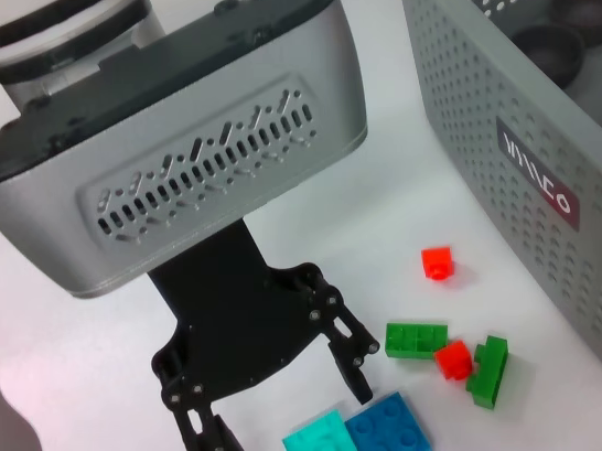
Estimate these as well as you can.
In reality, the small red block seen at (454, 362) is 1.6 cm wide.
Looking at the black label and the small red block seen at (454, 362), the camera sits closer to the black label.
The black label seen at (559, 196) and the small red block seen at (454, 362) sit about 10.6 cm from each other.
